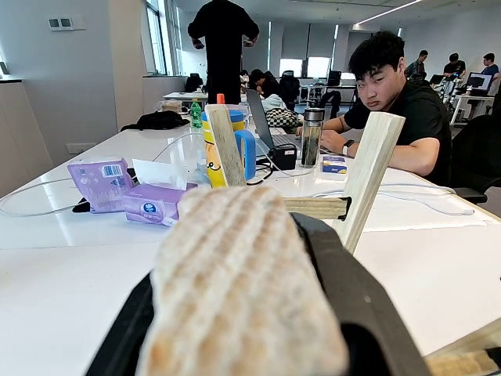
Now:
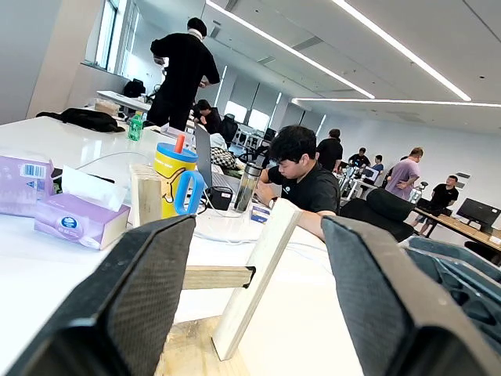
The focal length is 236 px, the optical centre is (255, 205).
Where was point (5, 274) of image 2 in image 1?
[109, 259]
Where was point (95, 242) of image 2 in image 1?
[174, 221]
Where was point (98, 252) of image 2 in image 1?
[179, 229]
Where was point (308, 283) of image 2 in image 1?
[409, 227]
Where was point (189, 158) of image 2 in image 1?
[234, 117]
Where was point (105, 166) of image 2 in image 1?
[176, 156]
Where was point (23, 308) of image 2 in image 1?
[123, 285]
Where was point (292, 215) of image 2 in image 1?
moved
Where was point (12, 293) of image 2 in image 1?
[114, 274]
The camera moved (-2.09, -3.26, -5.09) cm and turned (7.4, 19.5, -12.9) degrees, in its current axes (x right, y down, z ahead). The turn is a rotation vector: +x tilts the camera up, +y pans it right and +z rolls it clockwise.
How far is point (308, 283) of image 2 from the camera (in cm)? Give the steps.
Same point in image 1: (409, 227)
Lens distortion: small
With the camera's turn undone = (409, 227) rotated by (-7.4, -19.5, 12.9) degrees = (305, 275)
Disparity in y = 275 - 283 = -8 px, too small to triangulate
Estimated depth ≈ 55.1 cm
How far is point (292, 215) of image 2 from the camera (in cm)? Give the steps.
Same point in image 1: it moved, so can't triangulate
Estimated depth ≈ 25.0 cm
